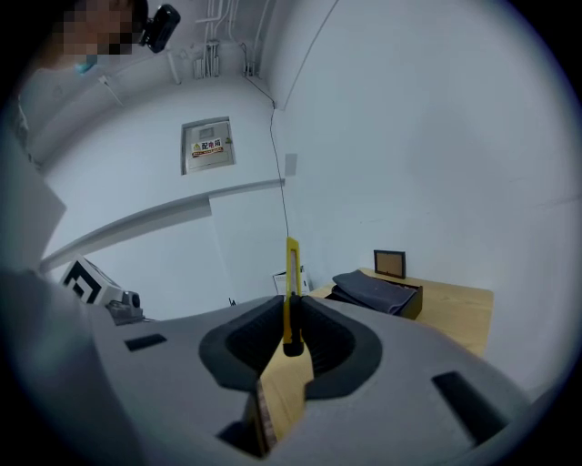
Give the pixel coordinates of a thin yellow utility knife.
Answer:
[292,286]

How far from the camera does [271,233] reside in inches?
44.60

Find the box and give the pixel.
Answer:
[413, 306]

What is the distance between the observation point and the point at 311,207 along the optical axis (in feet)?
3.317

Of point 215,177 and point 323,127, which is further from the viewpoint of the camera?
point 215,177

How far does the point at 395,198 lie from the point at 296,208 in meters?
0.832

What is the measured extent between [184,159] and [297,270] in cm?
139.2

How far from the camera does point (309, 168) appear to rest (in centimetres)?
91.4

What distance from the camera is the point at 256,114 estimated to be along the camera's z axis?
1.087 metres

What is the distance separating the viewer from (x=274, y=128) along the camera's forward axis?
1098 mm

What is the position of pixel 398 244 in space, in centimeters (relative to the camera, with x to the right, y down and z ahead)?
(42.7, 5.5, 46.4)

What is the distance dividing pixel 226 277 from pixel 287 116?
1451 millimetres

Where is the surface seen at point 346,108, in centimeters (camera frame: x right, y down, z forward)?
(25.7, -56.5, 48.7)

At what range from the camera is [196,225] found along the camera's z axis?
102.9cm

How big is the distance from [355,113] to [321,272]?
1055 mm

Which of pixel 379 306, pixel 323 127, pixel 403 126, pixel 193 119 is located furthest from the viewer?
pixel 193 119

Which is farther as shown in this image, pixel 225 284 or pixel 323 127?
pixel 225 284

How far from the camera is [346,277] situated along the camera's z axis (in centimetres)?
44.7

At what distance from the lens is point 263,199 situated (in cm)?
112.1
